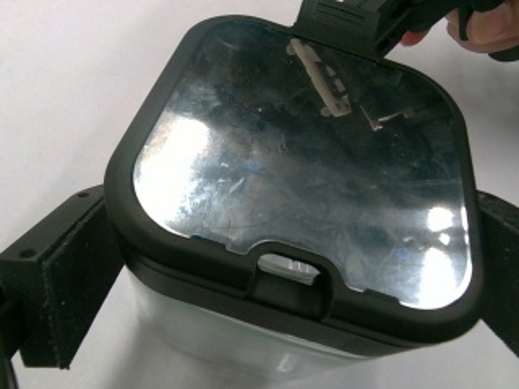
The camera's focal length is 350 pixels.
Prompt: Can you tell how far the lid is from the camera (centimeters)?
Response: It's roughly 7.5 cm from the lens.

Prompt: Set the gripper width for the lid: how wide is it (centimeters)?
Response: It's about 6.7 cm across.

